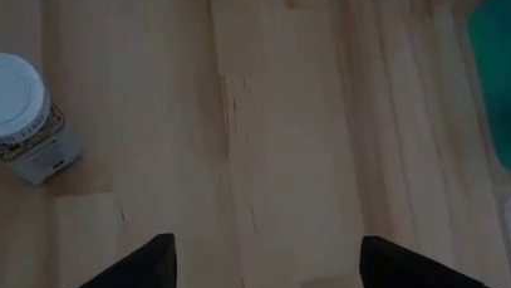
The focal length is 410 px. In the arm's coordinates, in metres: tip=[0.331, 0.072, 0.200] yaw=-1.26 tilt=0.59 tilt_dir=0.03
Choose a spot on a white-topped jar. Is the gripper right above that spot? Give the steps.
White-topped jar: pixel (1, 111)
Where the gripper would land: (199, 259)
Gap right in the picture ≈ -0.109 m
Gap up in the picture ≈ 0.069 m
Picture right, in the arm's axes = (cos(yaw), sin(yaw)) = (cos(-1.26), sin(-1.26)) = (0.306, -0.952)
Picture up, in the arm's axes = (-sin(yaw), cos(yaw)) = (0.952, 0.306)
Move = gap right × picture right + gap up × picture up = -0.109 × (0.306, -0.952) + 0.069 × (0.952, 0.306) = (0.032, 0.125) m
Target = tip + move = (0.331, 0.072) + (0.032, 0.125) = (0.363, 0.197) m
Length of the move = √(0.032² + 0.125²) = 0.129 m
Lined up (within 0.02 m)? 0.129 ≥ 0.02, so no
